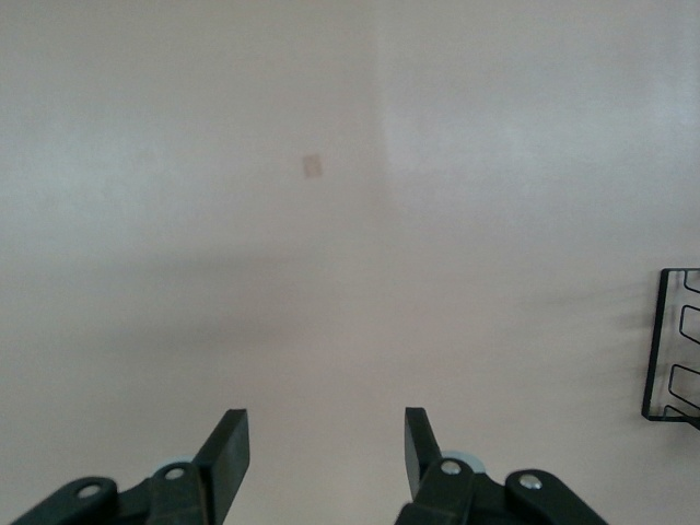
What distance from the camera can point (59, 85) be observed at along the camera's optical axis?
553mm

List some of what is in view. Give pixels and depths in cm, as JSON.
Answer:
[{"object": "holder", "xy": [671, 350], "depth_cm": 60.5}]

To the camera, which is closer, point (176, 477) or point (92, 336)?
point (176, 477)

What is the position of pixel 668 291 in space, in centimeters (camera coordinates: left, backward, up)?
(-44.3, -59.0, -3.4)

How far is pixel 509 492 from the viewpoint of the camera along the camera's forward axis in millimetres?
105

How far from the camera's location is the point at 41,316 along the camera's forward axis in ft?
1.990

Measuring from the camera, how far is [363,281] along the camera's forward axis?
0.593 metres

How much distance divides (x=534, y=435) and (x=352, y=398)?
0.278 meters

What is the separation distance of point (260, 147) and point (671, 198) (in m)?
0.557

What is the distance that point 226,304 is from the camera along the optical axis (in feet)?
1.970

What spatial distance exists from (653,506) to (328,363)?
0.548 meters

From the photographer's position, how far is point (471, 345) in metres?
0.607

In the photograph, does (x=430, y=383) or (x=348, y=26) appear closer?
(x=348, y=26)

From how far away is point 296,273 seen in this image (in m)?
0.592

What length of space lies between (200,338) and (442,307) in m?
0.349

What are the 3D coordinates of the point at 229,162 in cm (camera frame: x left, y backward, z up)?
(16.7, -56.7, 14.1)

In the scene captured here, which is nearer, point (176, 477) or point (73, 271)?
point (176, 477)

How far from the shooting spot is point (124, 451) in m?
0.641
